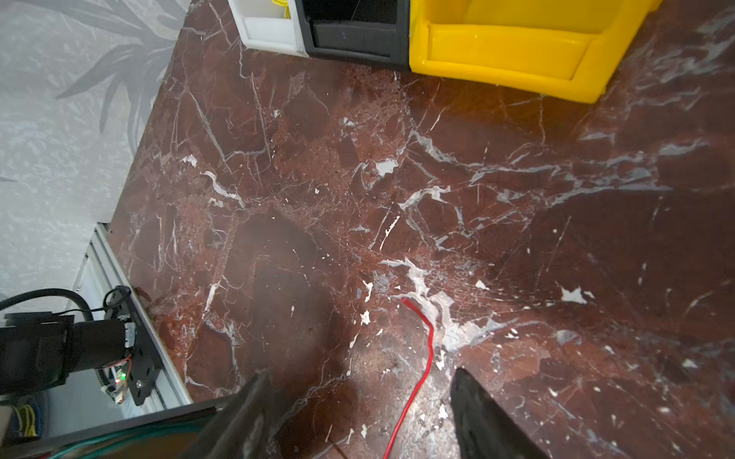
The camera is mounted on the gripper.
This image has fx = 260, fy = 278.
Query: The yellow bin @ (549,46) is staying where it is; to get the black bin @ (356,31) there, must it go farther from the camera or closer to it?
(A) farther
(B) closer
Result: (B)
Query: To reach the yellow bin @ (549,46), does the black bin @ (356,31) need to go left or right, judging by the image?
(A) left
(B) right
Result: (B)
